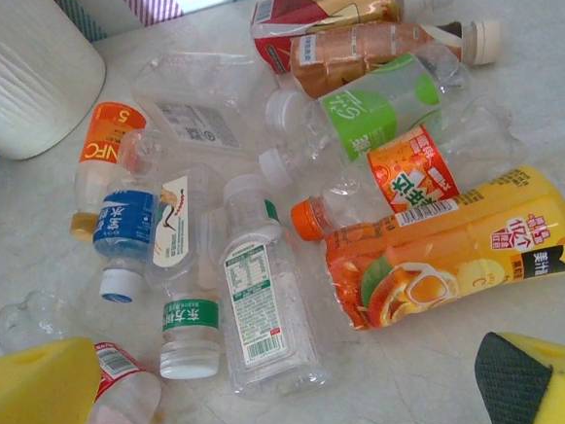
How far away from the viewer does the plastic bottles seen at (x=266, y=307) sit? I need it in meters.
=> About 0.227 m.
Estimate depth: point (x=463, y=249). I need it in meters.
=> Point (x=463, y=249) sits about 0.199 m away.
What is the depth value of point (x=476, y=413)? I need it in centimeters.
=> Approximately 21.1 cm.
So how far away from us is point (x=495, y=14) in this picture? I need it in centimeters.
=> 33.5 cm or so.
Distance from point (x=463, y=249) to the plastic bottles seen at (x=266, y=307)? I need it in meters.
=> Around 0.114 m, point to point.
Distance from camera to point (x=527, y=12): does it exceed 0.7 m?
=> Nope.
